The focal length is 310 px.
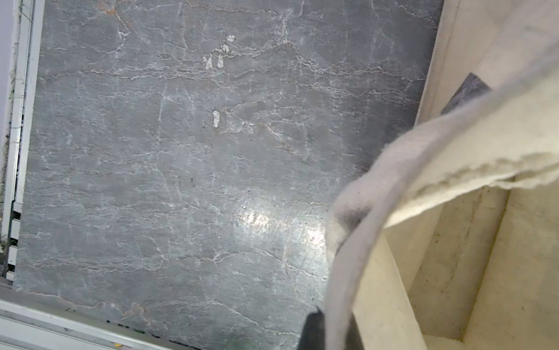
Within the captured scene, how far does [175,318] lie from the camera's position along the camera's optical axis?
358mm

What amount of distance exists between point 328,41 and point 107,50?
199 mm

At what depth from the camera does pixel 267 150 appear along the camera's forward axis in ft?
0.979

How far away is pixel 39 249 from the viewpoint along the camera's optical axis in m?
0.364

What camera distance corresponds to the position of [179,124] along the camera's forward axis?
12.07 inches

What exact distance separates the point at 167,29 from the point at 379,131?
0.207 metres

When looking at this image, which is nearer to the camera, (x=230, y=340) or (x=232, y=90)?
(x=232, y=90)

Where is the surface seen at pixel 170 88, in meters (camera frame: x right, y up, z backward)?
(-0.097, 0.075, -0.300)

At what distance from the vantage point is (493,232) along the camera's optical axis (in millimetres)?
275

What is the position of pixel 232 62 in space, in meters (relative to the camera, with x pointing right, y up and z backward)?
(-0.039, 0.095, -0.284)

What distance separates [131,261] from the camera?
1.148 ft

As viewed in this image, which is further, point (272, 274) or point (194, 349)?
point (194, 349)

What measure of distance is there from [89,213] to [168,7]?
0.202m

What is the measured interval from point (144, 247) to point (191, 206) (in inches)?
2.60

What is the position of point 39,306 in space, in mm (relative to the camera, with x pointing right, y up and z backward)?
(-248, -127, -381)

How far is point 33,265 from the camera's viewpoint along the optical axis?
0.370 m

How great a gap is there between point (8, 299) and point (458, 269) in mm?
466

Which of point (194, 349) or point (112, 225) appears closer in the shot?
point (112, 225)

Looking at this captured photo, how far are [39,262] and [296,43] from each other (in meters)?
0.336

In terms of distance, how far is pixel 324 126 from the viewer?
0.931 feet

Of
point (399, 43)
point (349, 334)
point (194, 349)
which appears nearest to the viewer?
point (349, 334)

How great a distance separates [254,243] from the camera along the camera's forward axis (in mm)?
323

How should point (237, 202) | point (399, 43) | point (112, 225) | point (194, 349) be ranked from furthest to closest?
point (194, 349) > point (112, 225) > point (237, 202) > point (399, 43)
